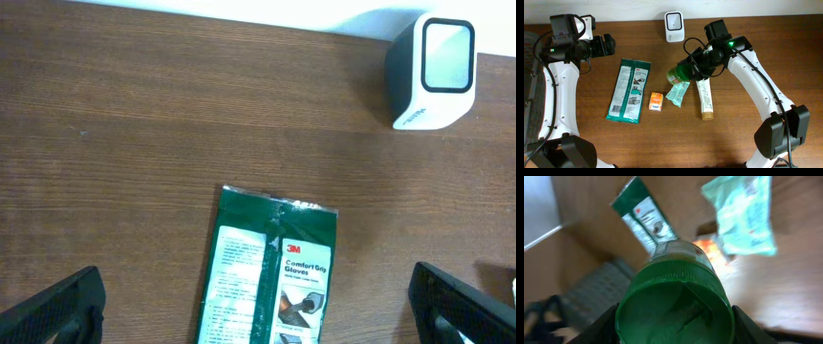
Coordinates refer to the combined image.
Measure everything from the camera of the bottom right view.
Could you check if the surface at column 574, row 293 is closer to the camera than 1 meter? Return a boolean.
true
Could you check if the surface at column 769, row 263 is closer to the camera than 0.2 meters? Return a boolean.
false
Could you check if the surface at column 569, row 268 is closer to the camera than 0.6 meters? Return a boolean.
false
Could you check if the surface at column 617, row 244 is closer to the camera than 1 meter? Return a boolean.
true
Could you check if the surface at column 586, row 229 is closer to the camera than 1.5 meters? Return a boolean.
true
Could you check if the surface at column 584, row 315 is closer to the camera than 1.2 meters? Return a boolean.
true
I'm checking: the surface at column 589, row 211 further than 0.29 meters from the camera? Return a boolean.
true
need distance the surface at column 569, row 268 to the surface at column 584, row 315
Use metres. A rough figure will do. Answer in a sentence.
I'd say 0.37 meters.
